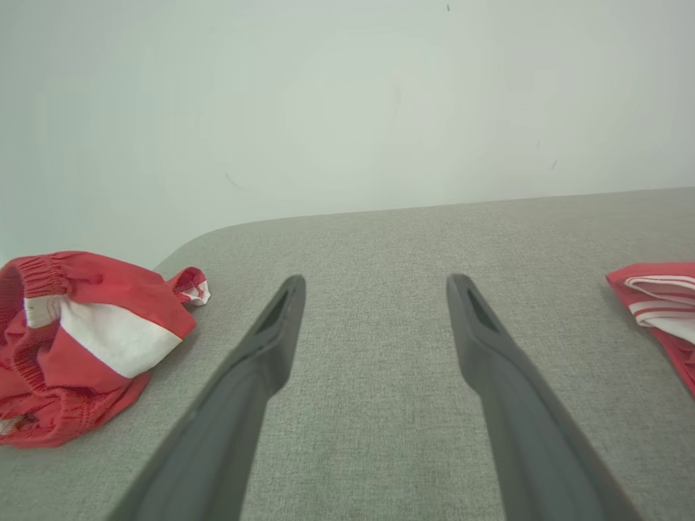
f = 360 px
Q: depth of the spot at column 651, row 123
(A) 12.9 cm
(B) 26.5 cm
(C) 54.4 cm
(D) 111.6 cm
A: (C) 54.4 cm
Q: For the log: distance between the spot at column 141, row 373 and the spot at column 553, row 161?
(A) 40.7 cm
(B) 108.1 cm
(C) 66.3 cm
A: (C) 66.3 cm
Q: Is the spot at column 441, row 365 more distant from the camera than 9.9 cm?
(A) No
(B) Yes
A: (B) Yes
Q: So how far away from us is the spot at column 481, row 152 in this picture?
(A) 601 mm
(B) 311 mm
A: (A) 601 mm
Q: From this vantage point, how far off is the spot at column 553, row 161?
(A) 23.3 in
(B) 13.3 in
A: (A) 23.3 in
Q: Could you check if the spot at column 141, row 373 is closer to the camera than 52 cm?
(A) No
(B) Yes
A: (B) Yes
